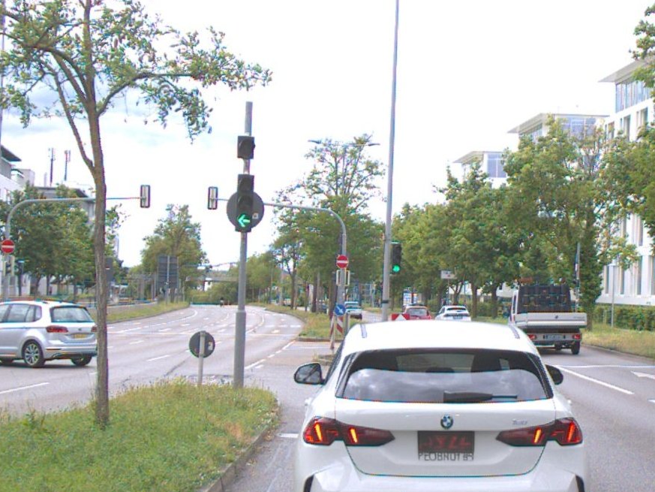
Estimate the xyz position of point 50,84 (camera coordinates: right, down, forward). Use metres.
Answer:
(-2.77, -1.54, 12.59)

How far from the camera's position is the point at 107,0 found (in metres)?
12.5

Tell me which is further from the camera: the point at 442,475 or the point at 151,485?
the point at 151,485

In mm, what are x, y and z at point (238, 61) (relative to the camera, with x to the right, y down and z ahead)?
(-862, -1722, 12173)

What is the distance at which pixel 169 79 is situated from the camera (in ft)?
40.0

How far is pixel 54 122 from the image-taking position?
12.5 meters

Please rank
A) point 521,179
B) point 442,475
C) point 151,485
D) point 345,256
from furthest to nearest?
point 521,179 > point 345,256 > point 151,485 > point 442,475

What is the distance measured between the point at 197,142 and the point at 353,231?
5141 cm

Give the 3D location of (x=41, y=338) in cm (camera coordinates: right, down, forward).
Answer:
(-681, 212, 2978)

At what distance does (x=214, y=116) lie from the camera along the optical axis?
11699mm

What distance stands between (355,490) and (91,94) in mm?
6831

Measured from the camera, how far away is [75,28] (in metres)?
11.1

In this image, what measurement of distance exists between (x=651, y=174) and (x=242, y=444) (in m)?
24.7

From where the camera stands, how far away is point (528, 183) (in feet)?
194

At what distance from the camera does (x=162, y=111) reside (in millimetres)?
11802

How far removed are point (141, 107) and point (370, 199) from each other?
6443 centimetres

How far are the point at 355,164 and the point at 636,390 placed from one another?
177 ft

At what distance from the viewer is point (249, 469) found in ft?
38.9

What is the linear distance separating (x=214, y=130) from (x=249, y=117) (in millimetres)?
7474

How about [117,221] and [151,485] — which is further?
[117,221]

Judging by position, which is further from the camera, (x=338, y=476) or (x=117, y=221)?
(x=117, y=221)

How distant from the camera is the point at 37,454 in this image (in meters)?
10.7

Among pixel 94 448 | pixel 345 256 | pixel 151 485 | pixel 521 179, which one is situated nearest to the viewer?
pixel 151 485
